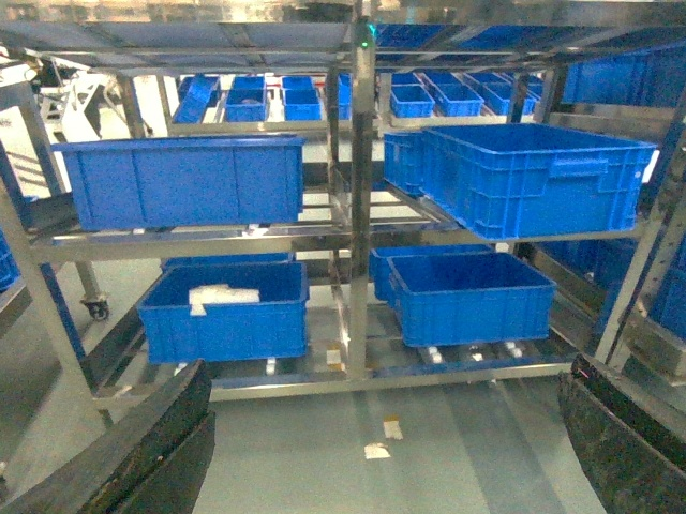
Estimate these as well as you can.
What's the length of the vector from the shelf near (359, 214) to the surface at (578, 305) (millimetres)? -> 979 millimetres
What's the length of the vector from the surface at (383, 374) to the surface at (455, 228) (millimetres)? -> 439 millimetres
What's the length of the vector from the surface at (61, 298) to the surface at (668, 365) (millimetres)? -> 1436 millimetres
